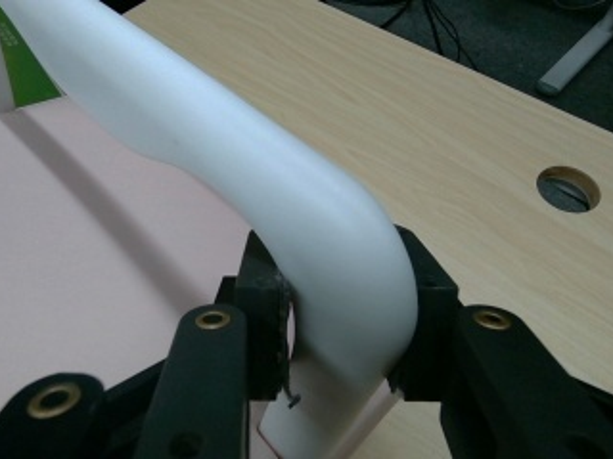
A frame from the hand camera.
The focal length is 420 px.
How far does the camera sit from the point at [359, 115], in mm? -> 415 mm.
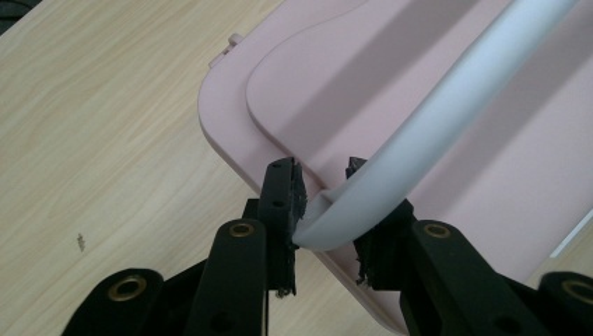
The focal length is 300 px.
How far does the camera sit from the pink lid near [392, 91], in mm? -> 134 mm.
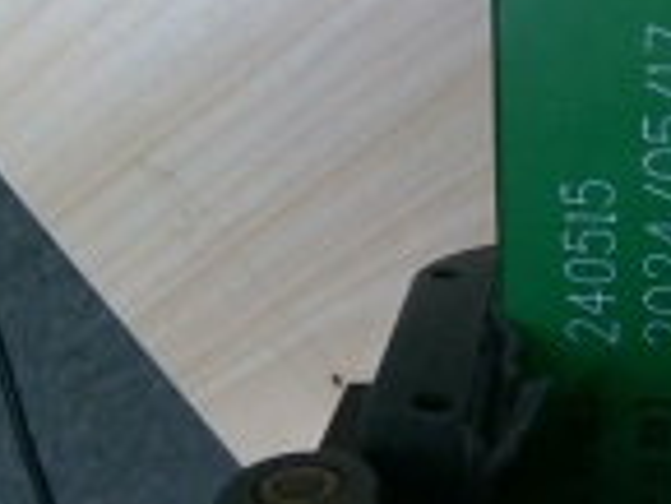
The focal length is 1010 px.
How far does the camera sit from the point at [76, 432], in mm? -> 1045 mm.
